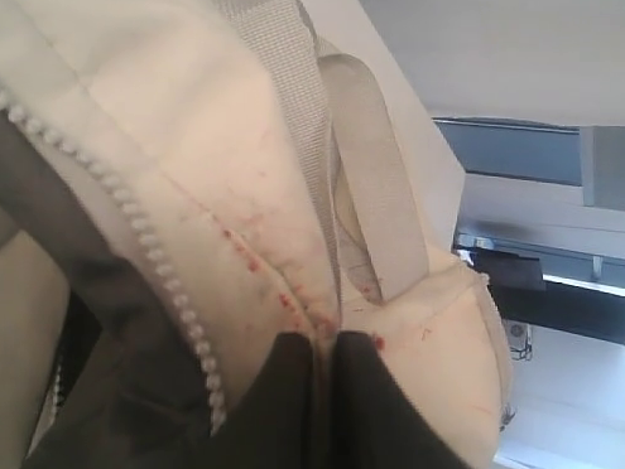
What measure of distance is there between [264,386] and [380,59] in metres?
0.497

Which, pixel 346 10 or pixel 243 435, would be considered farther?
pixel 346 10

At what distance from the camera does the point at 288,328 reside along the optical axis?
0.128m

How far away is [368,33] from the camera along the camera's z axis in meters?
0.516

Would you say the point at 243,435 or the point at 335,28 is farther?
the point at 335,28

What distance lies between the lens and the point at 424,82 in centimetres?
70.0

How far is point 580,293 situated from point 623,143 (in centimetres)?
231.5

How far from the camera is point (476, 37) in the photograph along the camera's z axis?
1.885ft

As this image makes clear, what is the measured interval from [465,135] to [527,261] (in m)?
1.537

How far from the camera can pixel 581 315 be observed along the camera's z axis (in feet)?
12.711

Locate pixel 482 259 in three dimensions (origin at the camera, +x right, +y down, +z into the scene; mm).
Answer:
(1027, 147, 3754)

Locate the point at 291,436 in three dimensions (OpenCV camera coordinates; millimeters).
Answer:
(-3, 26, 81)

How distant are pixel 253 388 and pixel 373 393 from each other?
1.8 centimetres

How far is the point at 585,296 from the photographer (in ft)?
12.504

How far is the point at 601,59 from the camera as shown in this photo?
1.858ft

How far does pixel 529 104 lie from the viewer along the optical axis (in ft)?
2.290

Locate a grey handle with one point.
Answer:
(355,145)

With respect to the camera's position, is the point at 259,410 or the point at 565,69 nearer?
the point at 259,410
